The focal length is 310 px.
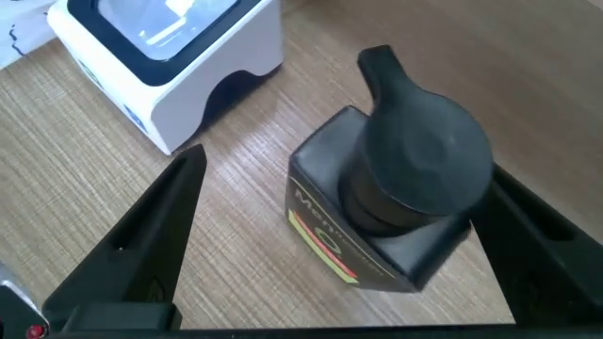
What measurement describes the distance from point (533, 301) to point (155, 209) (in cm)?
10.5

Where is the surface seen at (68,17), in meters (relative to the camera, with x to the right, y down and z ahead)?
(-0.154, -0.100, 0.200)

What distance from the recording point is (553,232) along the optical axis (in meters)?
0.08

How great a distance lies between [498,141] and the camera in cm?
23.2

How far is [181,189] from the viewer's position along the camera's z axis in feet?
0.32

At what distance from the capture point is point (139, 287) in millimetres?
70

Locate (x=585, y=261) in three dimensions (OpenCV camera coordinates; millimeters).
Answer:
(66, 22, 71)

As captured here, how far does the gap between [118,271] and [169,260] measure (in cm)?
1.8

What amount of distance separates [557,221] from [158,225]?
106 mm

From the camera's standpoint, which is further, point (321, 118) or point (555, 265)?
point (321, 118)

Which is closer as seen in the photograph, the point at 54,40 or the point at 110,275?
the point at 110,275

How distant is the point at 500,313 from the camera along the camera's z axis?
0.20 meters

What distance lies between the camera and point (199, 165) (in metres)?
0.11

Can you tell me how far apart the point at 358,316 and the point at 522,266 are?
0.14 metres

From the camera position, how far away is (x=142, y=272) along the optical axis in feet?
0.23

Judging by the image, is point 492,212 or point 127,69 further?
point 127,69

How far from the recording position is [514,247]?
0.08 metres
